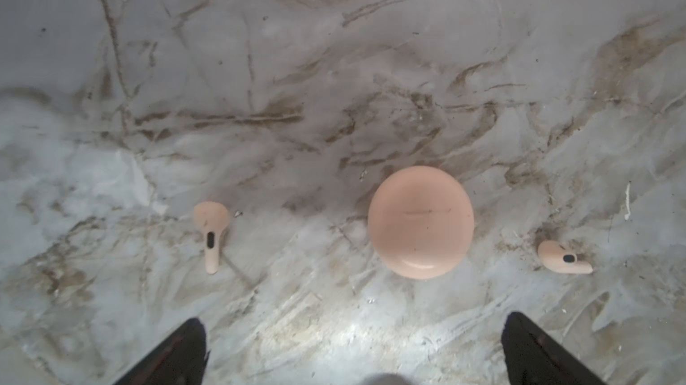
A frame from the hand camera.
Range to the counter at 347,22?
Around 14.8 centimeters.

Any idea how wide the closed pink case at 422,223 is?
Around 4.8 centimeters.

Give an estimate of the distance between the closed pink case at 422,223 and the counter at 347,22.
Around 9.7 centimeters.

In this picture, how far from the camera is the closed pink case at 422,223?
Around 13.6 centimeters.

